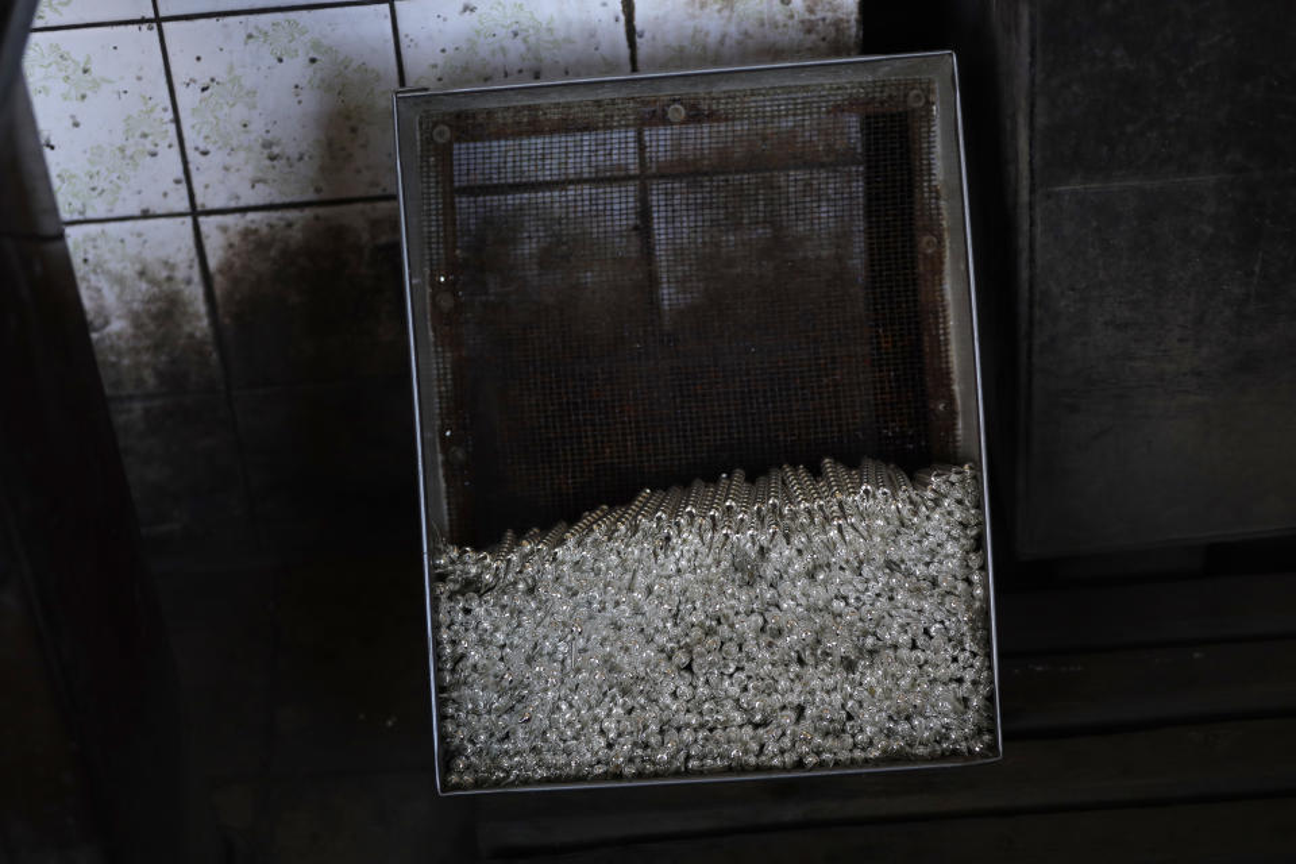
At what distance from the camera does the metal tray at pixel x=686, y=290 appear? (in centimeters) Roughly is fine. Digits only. 103
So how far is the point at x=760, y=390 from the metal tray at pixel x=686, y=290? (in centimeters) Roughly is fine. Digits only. 8
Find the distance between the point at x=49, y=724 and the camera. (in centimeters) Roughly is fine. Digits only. 89
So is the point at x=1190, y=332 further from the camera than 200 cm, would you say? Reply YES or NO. NO.
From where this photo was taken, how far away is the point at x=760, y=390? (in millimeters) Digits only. 1037
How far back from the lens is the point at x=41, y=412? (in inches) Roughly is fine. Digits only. 35
